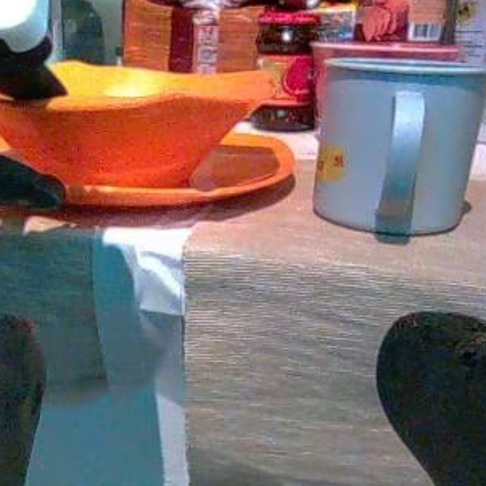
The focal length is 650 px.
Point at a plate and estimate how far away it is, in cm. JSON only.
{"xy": [245, 164], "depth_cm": 40.8}
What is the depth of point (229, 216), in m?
0.336
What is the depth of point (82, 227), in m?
0.313
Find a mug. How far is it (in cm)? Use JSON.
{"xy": [399, 132], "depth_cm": 29.0}
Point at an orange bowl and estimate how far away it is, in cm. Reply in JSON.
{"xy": [127, 126], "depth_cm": 29.7}
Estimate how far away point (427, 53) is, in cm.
50.8
